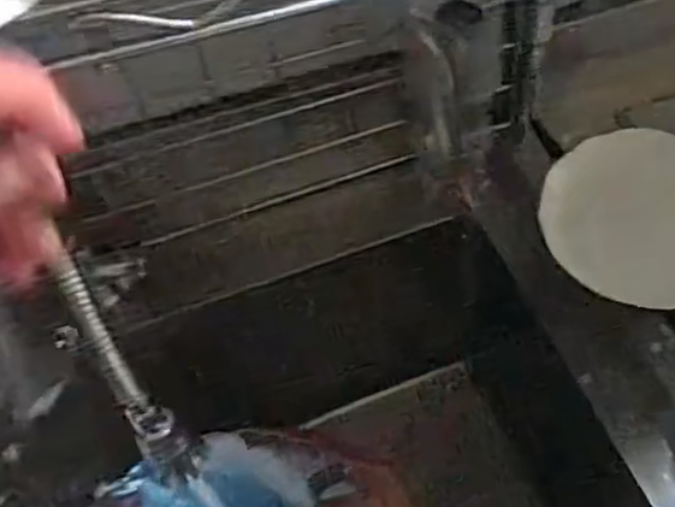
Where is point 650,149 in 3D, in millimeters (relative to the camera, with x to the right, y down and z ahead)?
(304, -103, 700)

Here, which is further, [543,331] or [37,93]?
[543,331]

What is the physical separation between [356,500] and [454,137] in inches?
12.99

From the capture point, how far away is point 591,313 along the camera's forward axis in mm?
655

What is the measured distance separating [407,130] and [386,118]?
21 millimetres

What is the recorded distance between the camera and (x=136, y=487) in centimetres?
64.1

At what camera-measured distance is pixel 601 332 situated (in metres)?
0.649

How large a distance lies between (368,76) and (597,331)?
0.995 ft

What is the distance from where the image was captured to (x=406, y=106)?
688 millimetres

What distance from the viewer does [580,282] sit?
665 millimetres

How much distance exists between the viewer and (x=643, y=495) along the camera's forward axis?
1.880 feet

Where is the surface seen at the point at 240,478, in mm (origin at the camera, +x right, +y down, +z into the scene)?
(-76, 187, 646)

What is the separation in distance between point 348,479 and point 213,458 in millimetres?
117

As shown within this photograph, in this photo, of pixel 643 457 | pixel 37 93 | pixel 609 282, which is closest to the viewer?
pixel 37 93

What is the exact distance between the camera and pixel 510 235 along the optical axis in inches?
27.87

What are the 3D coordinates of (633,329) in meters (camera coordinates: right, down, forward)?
(0.266, 0.067, 0.642)

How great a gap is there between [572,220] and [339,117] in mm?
233

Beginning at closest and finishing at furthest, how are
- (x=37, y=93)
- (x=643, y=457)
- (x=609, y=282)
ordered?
(x=37, y=93)
(x=643, y=457)
(x=609, y=282)

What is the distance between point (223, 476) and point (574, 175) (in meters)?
0.412

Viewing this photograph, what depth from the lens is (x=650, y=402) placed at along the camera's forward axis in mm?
609

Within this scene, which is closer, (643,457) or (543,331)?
(643,457)

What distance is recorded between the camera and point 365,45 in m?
0.663
